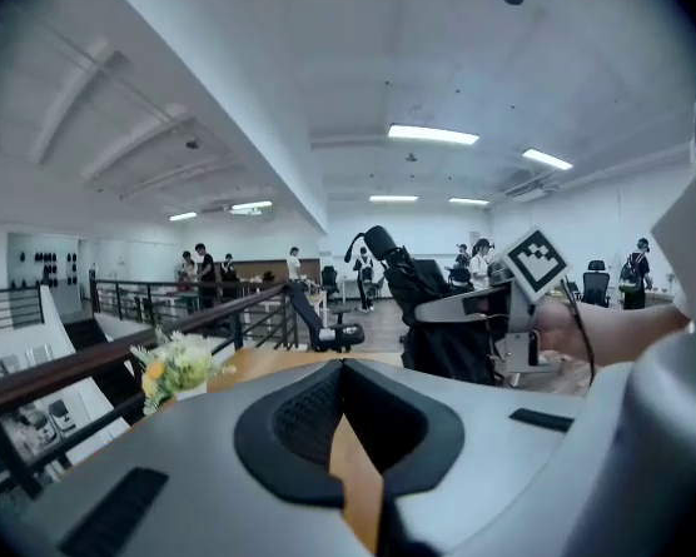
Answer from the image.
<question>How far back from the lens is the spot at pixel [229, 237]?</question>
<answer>6.01 m</answer>
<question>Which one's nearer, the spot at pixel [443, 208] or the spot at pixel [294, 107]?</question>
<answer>the spot at pixel [294, 107]</answer>
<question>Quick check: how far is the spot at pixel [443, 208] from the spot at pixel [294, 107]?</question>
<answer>5.71 m</answer>
